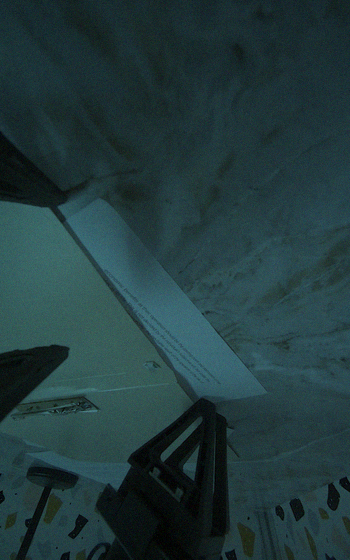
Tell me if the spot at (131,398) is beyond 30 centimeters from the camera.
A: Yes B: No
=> B
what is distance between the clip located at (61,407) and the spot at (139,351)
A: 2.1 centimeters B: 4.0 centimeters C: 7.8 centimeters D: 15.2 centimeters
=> D
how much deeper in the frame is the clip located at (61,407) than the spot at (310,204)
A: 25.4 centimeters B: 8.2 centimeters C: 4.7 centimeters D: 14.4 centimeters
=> D
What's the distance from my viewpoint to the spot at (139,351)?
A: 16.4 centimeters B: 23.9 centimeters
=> A
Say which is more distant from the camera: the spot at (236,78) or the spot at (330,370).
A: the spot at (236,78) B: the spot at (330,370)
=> B
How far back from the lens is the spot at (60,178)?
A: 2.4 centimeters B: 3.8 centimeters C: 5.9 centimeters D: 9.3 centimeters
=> D
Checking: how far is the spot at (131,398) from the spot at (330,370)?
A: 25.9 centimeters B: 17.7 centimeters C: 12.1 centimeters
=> B
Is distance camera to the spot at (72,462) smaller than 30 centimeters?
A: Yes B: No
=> B
